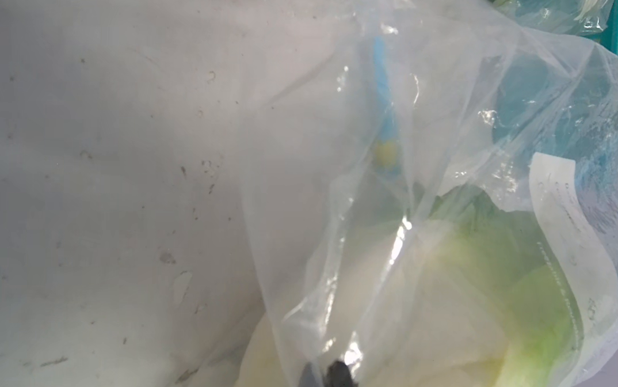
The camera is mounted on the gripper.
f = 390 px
Of the two, point (49, 353) and point (224, 141), the one nearest the camera is point (49, 353).
The estimated depth of point (145, 38) from the camera is 109 mm.
Point (69, 266) sits 104 mm from the camera.
